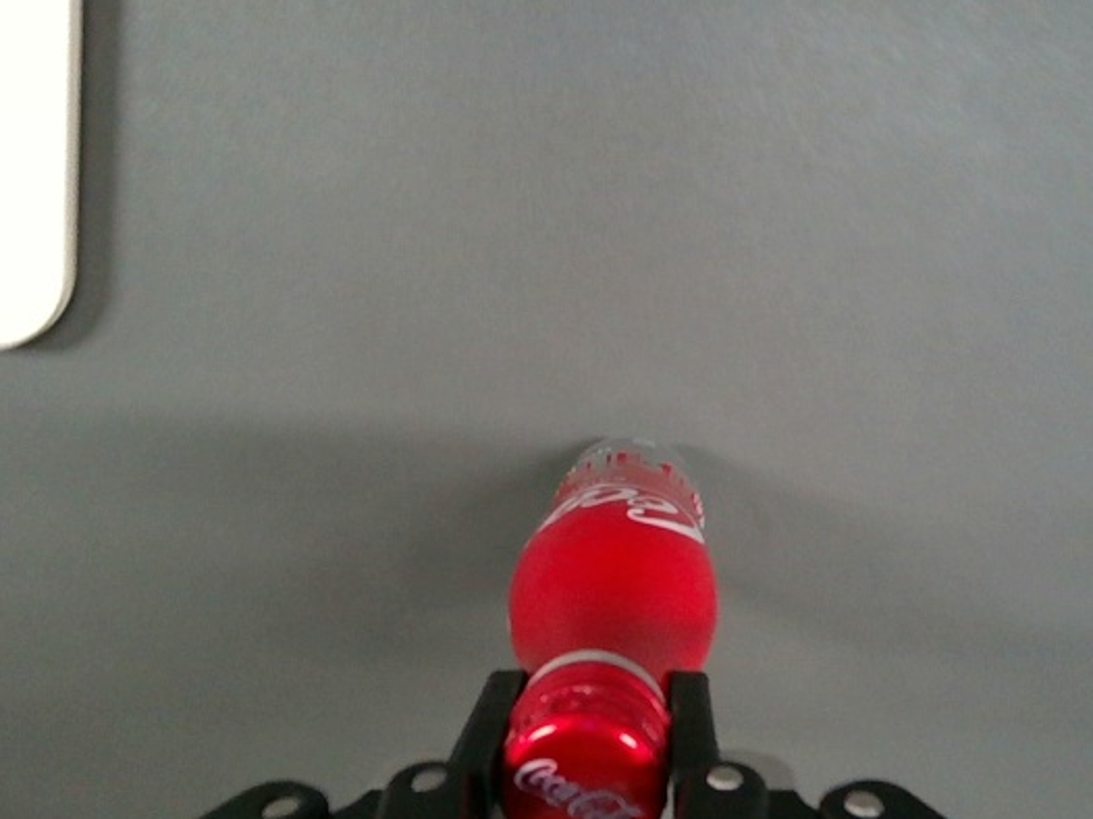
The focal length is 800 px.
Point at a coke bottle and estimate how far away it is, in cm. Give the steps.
Location: (611, 605)
Edge pixels: (514, 648), (705, 655)
Size in pixels = sqrt((705 - 514)**2 + (655 - 648)**2) = 191 px
Actual size ~ 3.8 cm
Distance from the camera = focal length * actual size / size in pixels = 800 * 3.8 / 191 = 15.9 cm
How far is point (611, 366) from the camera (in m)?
0.319
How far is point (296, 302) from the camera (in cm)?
31.3
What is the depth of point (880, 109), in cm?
29.9
